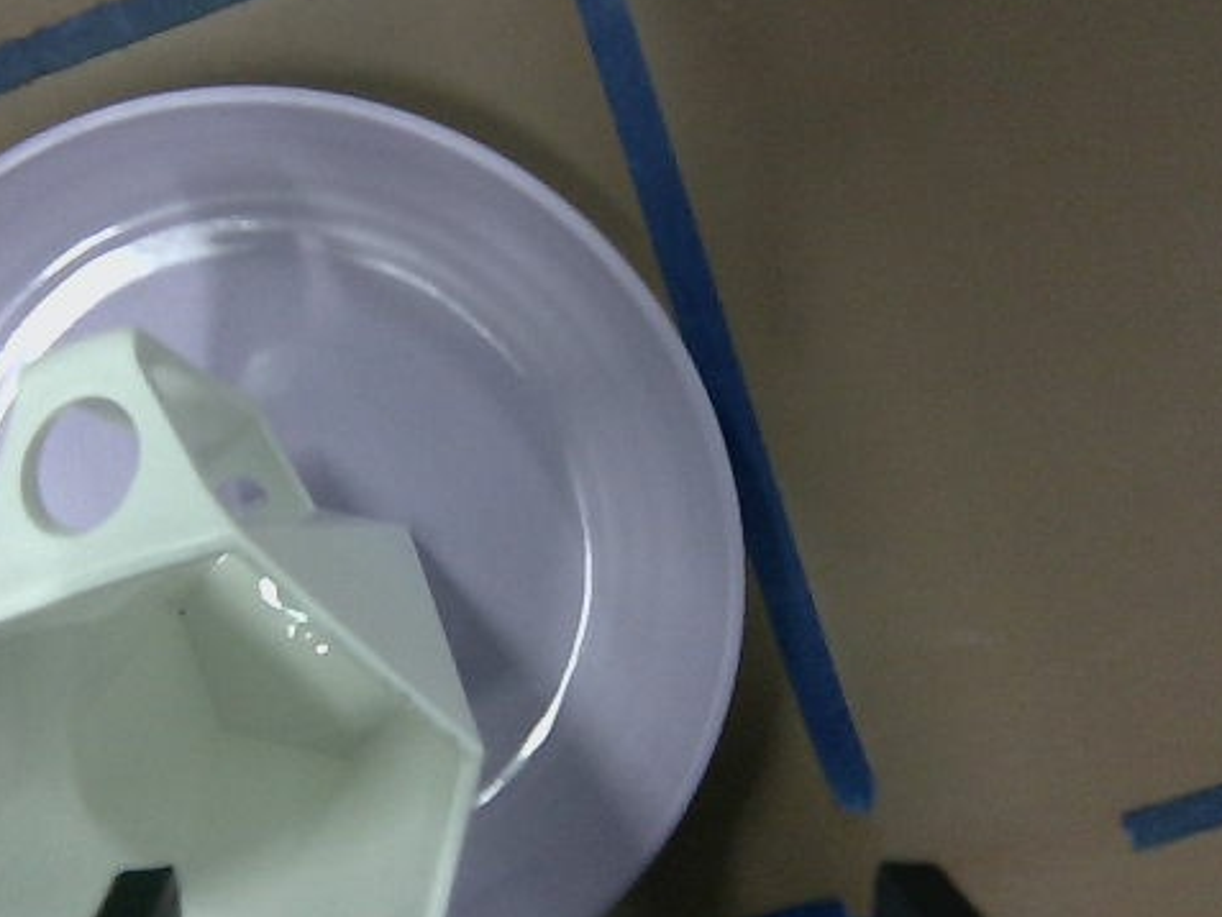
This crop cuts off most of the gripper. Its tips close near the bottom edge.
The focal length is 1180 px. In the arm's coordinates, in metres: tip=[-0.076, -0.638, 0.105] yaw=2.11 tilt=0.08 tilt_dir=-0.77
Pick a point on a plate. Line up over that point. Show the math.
Plate: at (467, 375)
Where the gripper would land: (533, 655)
Offset right in the image: about -0.014 m
Offset up in the image: about 0.062 m
Image right, in the arm's axes = (cos(yaw), sin(yaw)) = (cos(2.11), sin(2.11)) = (-0.513, 0.858)
Image up, in the arm's axes = (-sin(yaw), cos(yaw)) = (-0.858, -0.513)
Move = offset right * image right + offset up * image up = -0.014 * (-0.513, 0.858) + 0.062 * (-0.858, -0.513) = (-0.046, -0.044) m
Target = tip + move = (-0.076, -0.638) + (-0.046, -0.044) = (-0.122, -0.682) m
Distance to move = sqrt((-0.046)^2 + (-0.044)^2) = 0.064 m
Lined up before moving (within 0.02 m)? 0.064 >= 0.02, so no
